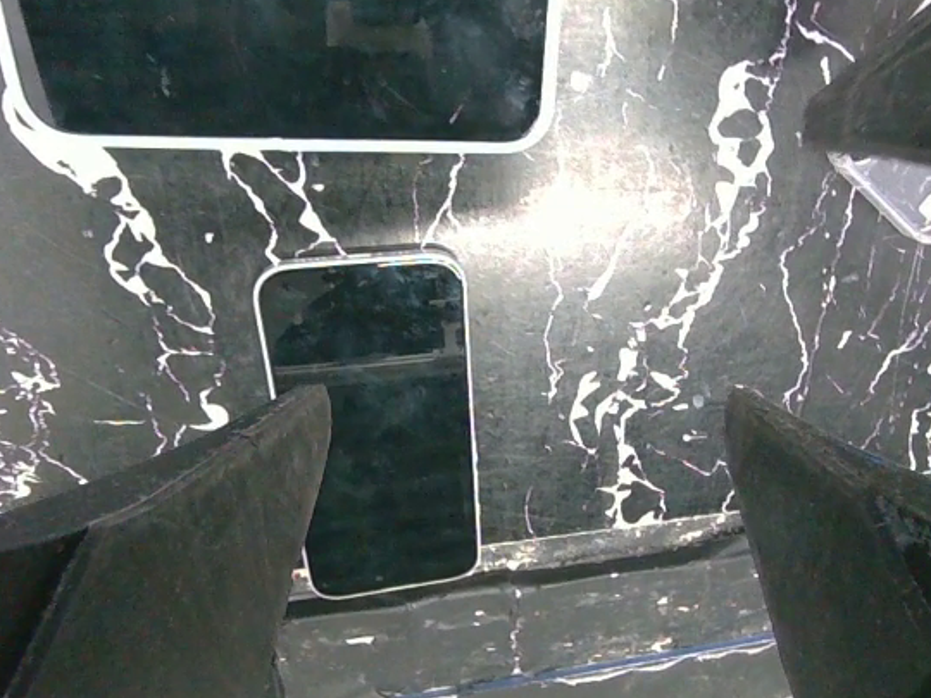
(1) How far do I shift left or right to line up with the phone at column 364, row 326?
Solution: 2.3 in left
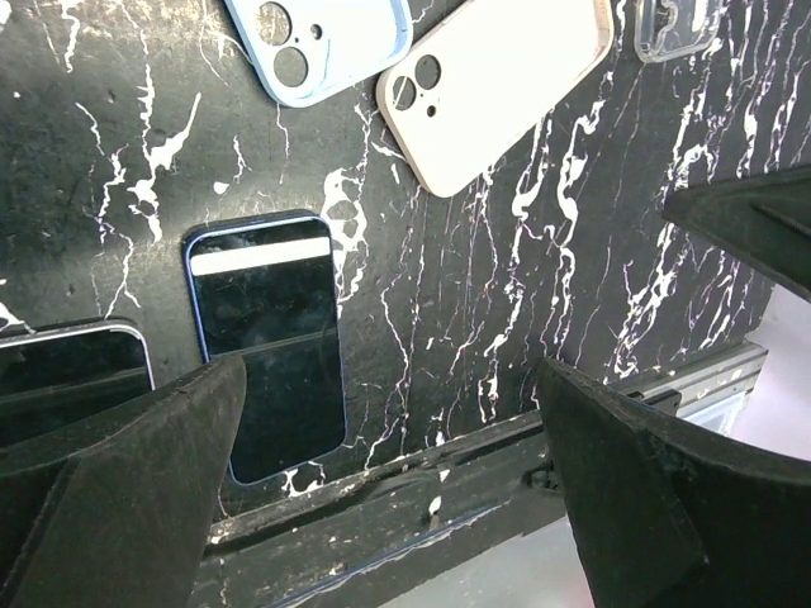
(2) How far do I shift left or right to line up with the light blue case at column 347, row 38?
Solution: 0.8 in left
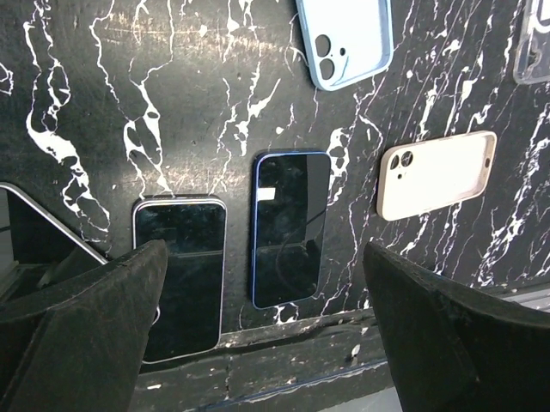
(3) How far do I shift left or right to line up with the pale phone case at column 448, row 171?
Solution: 7.8 in right
